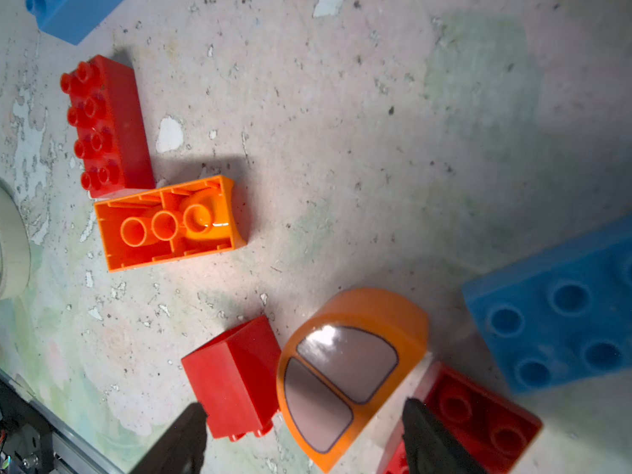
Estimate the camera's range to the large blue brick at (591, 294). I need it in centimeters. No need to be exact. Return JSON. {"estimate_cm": 8}
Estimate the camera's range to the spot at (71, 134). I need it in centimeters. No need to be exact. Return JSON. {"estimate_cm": 19}
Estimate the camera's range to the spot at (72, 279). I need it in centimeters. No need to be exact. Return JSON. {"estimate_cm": 21}
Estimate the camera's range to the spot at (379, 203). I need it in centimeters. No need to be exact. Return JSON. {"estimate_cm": 12}
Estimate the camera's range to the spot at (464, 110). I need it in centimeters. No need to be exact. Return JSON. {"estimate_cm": 11}
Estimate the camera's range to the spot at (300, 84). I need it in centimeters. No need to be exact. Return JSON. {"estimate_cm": 13}
